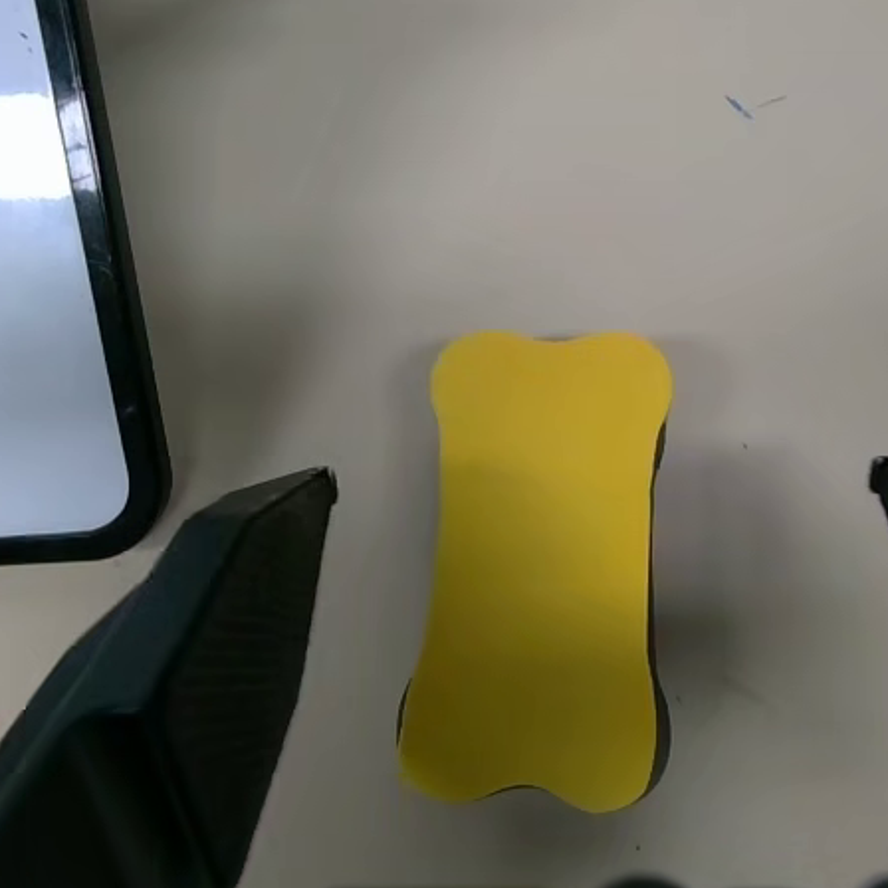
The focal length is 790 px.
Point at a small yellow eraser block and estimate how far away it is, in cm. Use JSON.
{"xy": [536, 690], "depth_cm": 10.8}
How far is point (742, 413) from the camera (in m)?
0.135
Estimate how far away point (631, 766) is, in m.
0.104
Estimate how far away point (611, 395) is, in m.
0.123
